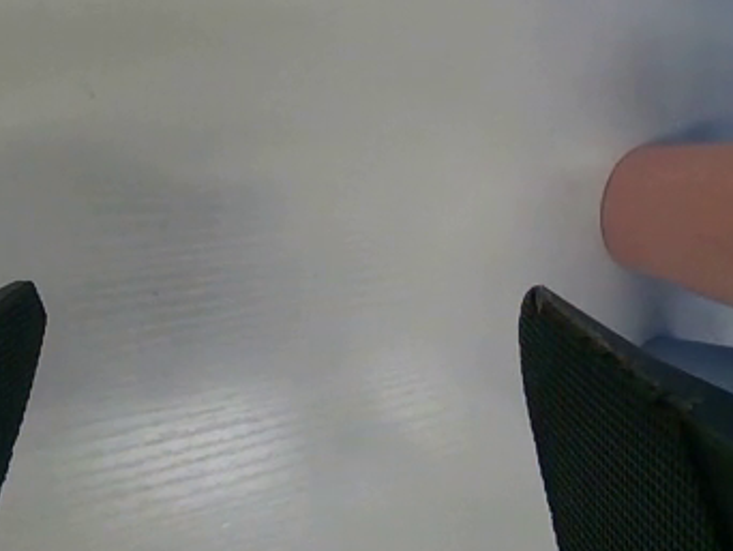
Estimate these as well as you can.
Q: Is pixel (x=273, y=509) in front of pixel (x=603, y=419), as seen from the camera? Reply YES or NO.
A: NO
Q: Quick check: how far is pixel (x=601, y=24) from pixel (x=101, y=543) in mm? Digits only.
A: 291
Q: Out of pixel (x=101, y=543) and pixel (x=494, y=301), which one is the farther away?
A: pixel (x=494, y=301)
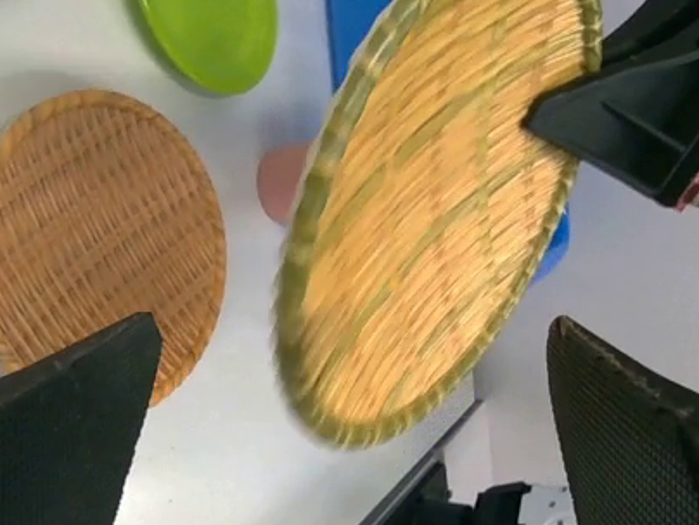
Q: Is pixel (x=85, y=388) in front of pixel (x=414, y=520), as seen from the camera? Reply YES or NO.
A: YES
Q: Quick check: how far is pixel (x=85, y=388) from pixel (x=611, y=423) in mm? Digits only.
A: 85
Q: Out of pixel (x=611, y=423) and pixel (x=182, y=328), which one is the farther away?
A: pixel (x=182, y=328)
